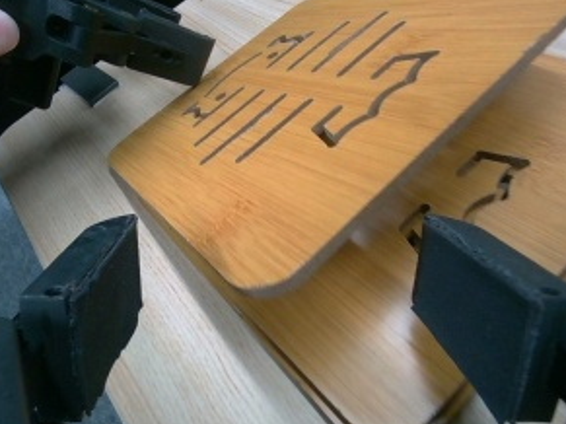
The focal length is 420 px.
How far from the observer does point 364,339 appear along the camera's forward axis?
0.385 ft

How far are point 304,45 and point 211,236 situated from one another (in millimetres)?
107

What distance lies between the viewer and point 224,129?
15.6 centimetres

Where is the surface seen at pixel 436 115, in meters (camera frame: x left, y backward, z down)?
(-0.038, -0.110, -0.024)

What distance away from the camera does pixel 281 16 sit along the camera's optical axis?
0.744 feet

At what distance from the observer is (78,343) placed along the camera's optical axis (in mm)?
64

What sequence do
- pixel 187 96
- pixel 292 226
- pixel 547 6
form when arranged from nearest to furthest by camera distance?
pixel 292 226 → pixel 547 6 → pixel 187 96

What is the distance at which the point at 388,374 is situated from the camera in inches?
4.37

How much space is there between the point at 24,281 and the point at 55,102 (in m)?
0.939

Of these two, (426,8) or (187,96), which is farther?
(187,96)

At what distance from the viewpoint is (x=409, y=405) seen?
10.6cm

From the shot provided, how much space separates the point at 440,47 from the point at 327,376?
0.101m

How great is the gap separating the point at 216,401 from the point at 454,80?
0.369 ft

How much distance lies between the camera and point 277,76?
0.170m

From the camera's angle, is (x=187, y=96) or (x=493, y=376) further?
(x=187, y=96)

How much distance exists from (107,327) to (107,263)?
0.012 m

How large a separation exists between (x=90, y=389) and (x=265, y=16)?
0.719 feet

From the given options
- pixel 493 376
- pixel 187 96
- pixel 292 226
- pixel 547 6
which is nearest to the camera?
pixel 493 376

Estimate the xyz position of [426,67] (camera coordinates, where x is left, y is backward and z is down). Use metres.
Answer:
(-0.042, -0.128, -0.042)

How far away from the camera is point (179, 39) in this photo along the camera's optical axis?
18.2cm

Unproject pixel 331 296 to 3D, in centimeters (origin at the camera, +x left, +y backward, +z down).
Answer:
(-1.4, -12.6, 2.5)

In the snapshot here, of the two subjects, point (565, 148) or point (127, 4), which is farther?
point (127, 4)

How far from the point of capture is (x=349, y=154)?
112 mm
